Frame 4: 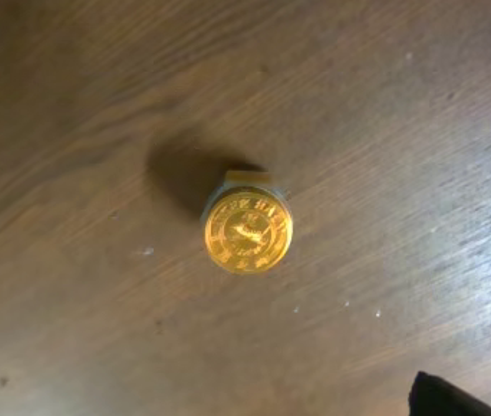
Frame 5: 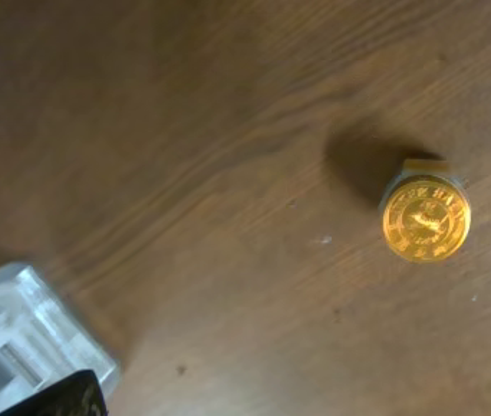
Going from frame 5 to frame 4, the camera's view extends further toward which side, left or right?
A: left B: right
B

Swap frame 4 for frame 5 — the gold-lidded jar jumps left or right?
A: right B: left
A

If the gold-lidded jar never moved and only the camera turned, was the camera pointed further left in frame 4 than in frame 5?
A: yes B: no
B

